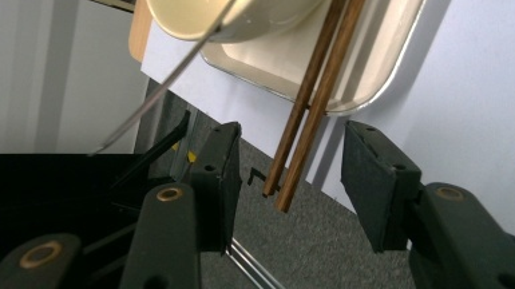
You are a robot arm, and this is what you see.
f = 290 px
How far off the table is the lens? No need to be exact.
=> 149 mm.
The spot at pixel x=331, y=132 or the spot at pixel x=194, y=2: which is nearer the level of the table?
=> The spot at pixel x=331, y=132.
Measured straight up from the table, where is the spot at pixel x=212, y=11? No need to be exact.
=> 34 mm.
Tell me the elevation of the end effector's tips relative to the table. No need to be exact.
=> 57 mm.
